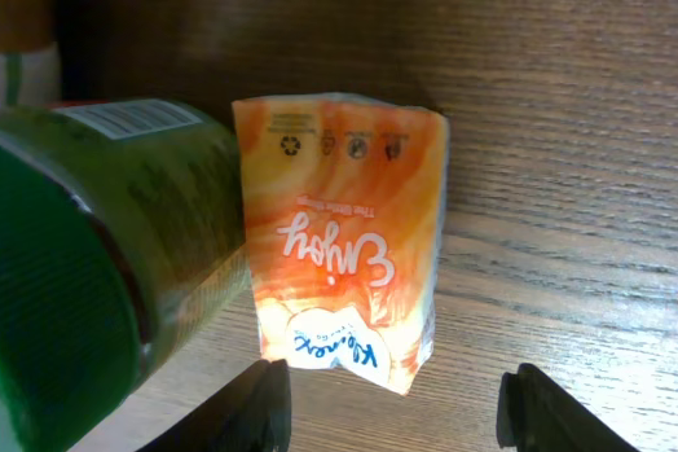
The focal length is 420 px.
Are my finger tips less than 5 inches off from the barcode label seen at (131, 118)? True or false?
true
How much should the hand move in the plane normal to the approach direction to point right at the green lid seen at (60, 334)? Reply in plain English.
Translate 2.0 inches to the left and 1.2 inches up.
